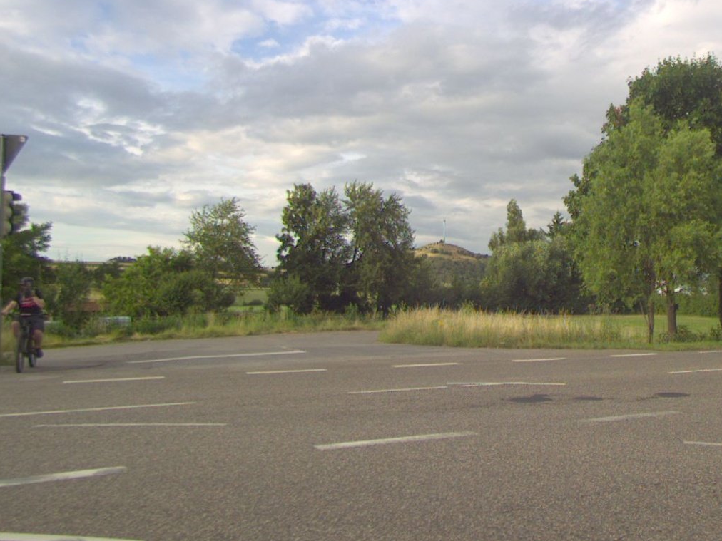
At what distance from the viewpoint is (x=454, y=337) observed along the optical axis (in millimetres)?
21075

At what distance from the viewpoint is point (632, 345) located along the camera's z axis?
1829 centimetres

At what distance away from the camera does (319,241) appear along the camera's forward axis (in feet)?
248

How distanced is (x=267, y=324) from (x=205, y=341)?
30.8 ft

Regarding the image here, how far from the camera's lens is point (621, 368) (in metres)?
12.6

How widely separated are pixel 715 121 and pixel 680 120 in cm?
692

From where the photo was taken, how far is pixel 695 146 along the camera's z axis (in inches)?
955

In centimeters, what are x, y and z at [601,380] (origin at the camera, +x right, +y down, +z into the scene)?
(398, 175, 1118)

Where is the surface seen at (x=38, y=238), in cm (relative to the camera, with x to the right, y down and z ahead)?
(-2677, -260, 6428)

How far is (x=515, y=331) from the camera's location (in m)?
20.6

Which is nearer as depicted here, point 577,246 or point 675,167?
point 675,167

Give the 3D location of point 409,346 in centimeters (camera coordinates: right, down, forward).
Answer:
(132, 197, 1879)

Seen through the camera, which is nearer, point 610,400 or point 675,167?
point 610,400

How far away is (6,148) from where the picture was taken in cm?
1460

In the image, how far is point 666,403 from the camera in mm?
8452

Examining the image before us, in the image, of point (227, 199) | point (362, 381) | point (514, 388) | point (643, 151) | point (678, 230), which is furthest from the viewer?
point (227, 199)

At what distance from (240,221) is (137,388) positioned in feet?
200

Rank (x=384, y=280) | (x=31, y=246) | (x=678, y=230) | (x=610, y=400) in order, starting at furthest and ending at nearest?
(x=384, y=280)
(x=31, y=246)
(x=678, y=230)
(x=610, y=400)

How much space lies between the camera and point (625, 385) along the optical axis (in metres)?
10.3

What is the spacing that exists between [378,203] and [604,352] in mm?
63756

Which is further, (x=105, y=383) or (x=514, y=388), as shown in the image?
(x=105, y=383)

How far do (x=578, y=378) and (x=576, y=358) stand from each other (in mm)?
3855

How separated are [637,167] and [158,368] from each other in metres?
19.1
